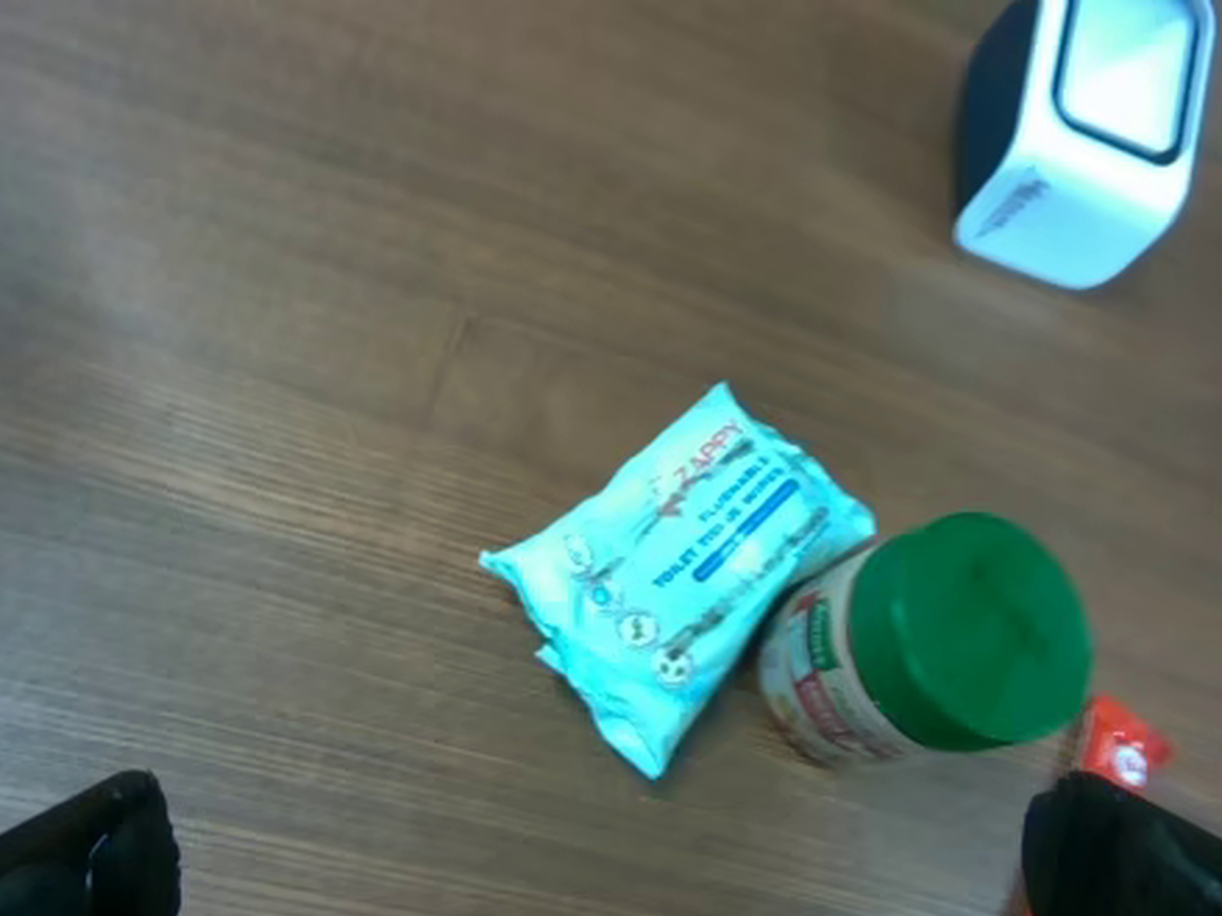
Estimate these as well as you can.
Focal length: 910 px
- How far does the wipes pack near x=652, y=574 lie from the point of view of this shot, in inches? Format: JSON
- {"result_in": 11.4}
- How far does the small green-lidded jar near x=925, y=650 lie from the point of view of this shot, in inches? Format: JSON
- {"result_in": 9.5}
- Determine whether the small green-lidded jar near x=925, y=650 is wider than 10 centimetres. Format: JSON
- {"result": false}
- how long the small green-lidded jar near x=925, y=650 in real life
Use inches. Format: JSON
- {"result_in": 3.9}
